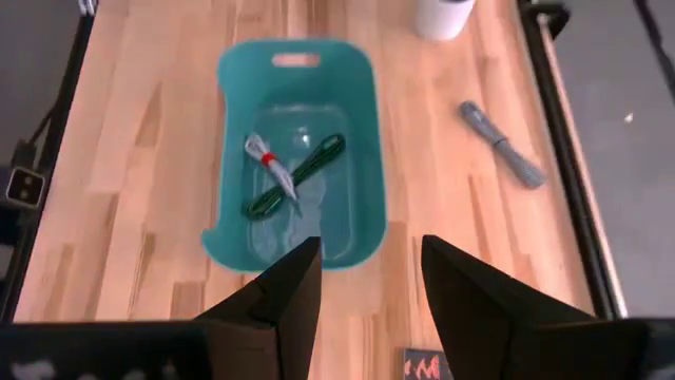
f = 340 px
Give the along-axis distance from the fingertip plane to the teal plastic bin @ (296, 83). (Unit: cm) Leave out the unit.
39.9
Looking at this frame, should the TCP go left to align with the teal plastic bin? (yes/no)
yes
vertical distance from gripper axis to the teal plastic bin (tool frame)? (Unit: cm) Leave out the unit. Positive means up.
2.8
